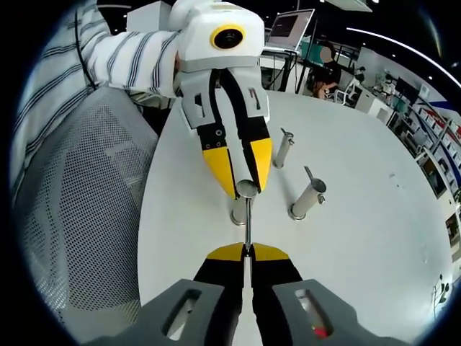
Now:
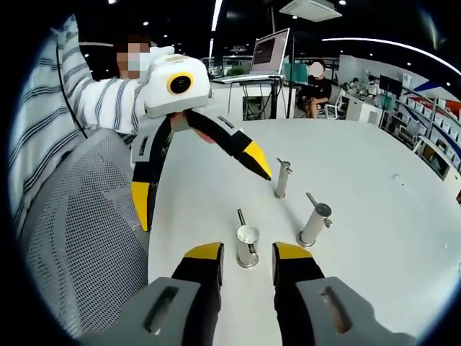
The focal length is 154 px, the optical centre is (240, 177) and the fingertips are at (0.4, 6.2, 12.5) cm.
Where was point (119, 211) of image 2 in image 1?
[116, 167]
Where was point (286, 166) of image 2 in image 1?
[289, 137]
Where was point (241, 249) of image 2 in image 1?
[236, 206]
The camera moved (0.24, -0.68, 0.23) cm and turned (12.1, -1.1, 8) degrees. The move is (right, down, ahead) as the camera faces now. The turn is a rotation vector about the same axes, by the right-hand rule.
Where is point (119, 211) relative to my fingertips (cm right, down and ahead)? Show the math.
Match in image 1: (116, 167)
Lens distortion: too large to triangulate
Depth ~ 17.7 cm
Right of the camera ~ -18.5 cm
Down from the camera ~ 5.3 cm
From the fingertips = (right, down, depth) - fingertips = (-18.5, 5.3, 17.7) - (0.4, 6.2, 12.5) = (-18.9, -0.9, 5.2) cm
Would closing now pinch that exact spot? no
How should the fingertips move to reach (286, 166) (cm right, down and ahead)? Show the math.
Match in image 1: (289, 137)
Lens distortion: small
Corrected for the turn = (289, 137) rotated by (-12.1, 1.1, -8) degrees = (287, 164)
Shift in y = 164 - 166 = -2 px, too small to triangulate
Depth ~ 20.2 cm
Right of the camera ~ 6.2 cm
Down from the camera ~ -1.4 cm
From the fingertips = (right, down, depth) - fingertips = (6.2, -1.4, 20.2) - (0.4, 6.2, 12.5) = (5.8, -7.6, 7.7) cm
Would closing now pinch that exact spot? no
